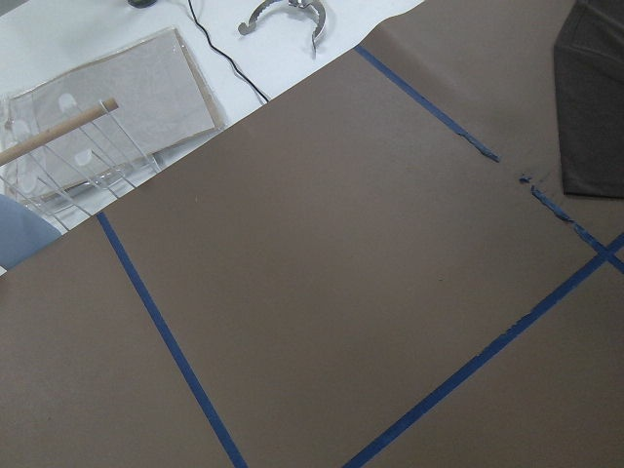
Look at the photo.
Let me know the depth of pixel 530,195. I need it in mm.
486 millimetres
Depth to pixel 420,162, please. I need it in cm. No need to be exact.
52 centimetres
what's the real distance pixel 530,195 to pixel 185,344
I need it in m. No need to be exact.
0.40 metres
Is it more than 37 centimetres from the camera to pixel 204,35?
Yep
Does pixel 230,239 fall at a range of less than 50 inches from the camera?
Yep
